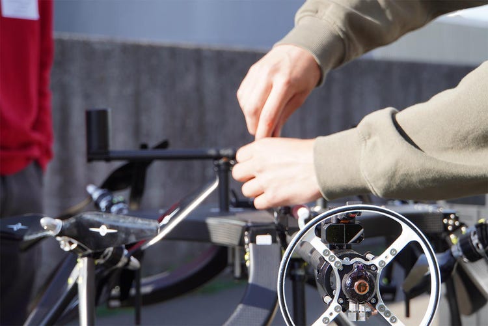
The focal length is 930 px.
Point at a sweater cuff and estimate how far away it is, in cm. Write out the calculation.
Location: (342, 169)
Edge pixels: (336, 133), (342, 196)
Size in pixels = √((342 - 336)² + (196 - 133)²) = 63 px
True size ≈ 8.5 cm
Distance from the camera = focal length · true size / size in pixels = 930 · 8.5 / 63 = 125.5 cm
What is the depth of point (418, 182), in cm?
122.6
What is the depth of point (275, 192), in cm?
129.2
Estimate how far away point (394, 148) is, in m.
1.22
